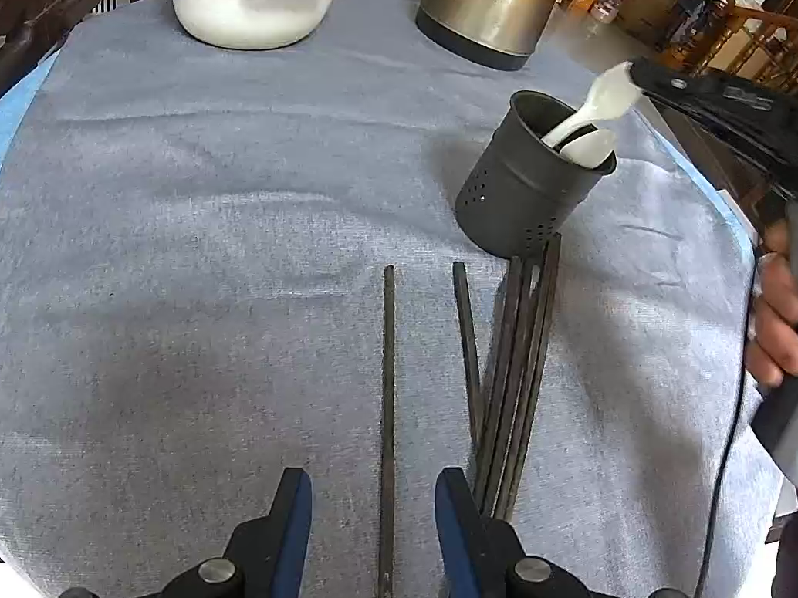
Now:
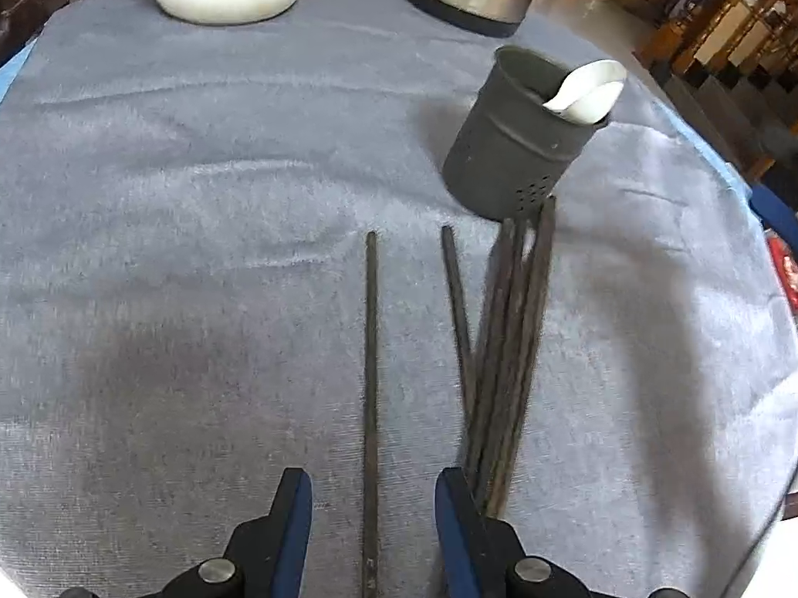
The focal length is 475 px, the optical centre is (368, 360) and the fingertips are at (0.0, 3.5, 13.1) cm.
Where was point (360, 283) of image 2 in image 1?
[378, 316]
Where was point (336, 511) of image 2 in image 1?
[354, 529]
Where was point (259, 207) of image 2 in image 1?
[284, 240]
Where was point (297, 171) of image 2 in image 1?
[319, 205]
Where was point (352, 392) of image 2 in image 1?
[370, 419]
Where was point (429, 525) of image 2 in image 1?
[436, 538]
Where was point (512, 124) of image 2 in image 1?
[523, 168]
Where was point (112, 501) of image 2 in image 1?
[143, 516]
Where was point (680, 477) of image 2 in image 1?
[669, 501]
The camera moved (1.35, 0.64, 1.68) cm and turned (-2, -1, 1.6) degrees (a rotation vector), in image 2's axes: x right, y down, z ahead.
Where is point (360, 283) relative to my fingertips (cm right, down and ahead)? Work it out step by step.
Same point in image 1: (378, 316)
Lens distortion: small
Corrected for the turn = (378, 316) rotated by (2, 1, -1.6) degrees = (385, 299)
Shift in x = 385 - 360 = 25 px
Pixels from centre = 385 - 368 = 17 px
Depth = (focal length * move right - pixels from centre * move ahead) / shift = (475 * 1.35 - 17 * 1.68) / 25 = (641.25 - 28.56) / 25 = 612.69 / 25 = 24.5 cm
Right of the camera = (x - centre x) * depth / focal length = (360 - 368) * 24.5 / 475 = -0.4 cm
Down from the camera = (y - centre y) * depth / focal length = (283 - 360) * 24.5 / 475 = -4.0 cm
From the fingertips = (right, down, depth) - fingertips = (-0.4, -4.0, 24.5) - (0.0, 3.5, 13.1) = (-0.4, -7.5, 11.4) cm
Between the fingers? no
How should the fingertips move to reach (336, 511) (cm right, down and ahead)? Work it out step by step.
Same point in image 1: (354, 529)
Lens distortion: small
Corrected for the turn = (354, 529) rotated by (2, 1, -1.6) degrees = (367, 511)
Shift in x = 367 - 336 = 31 px
Pixels from centre = 367 - 368 = -1 px
Depth = (focal length * move right - pixels from centre * move ahead) / shift = (475 * 1.35 - (-1) * 1.68) / 31 = (641.25 - (-1.68)) / 31 = 642.93 / 31 = 20.7 cm
Right of the camera ~ -1.4 cm
Down from the camera ~ 6.8 cm
From the fingertips = (right, down, depth) - fingertips = (-1.4, 6.8, 20.7) - (0.0, 3.5, 13.1) = (-1.4, 3.3, 7.6) cm
Between the fingers? no
